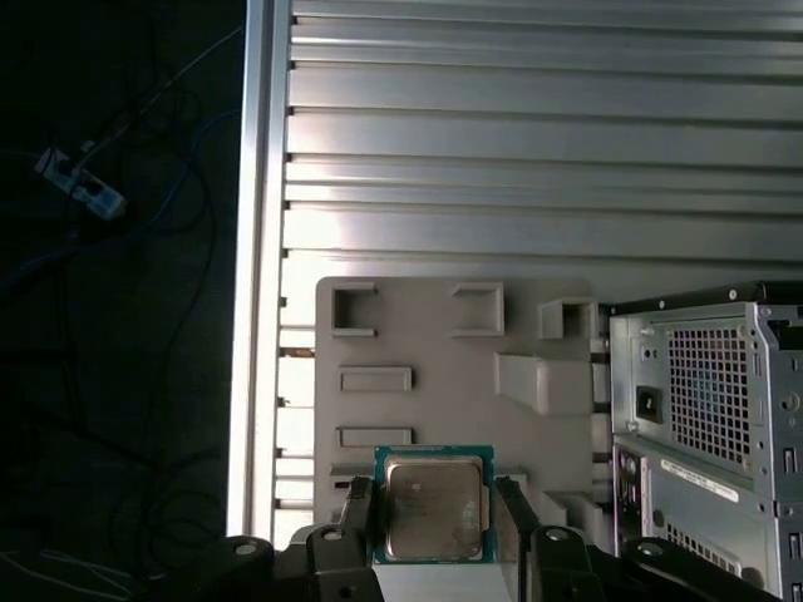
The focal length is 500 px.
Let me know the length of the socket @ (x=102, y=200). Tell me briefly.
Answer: Best guess, 0.8 feet.
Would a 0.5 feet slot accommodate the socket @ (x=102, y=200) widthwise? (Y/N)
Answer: Y
